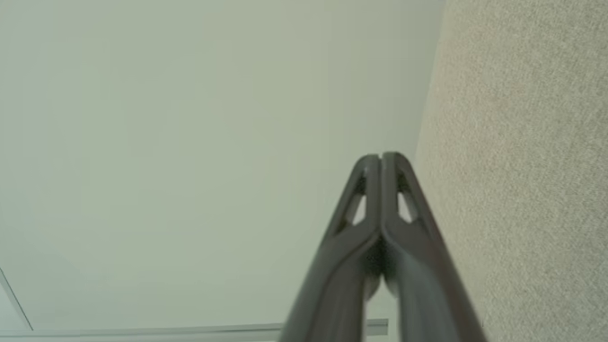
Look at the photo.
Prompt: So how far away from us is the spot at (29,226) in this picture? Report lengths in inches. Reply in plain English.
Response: I'd estimate 45.2 inches.

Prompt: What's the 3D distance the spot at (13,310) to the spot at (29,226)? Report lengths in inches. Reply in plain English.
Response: About 13.6 inches.

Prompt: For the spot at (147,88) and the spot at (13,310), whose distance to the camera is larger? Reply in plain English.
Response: My answer is the spot at (13,310).

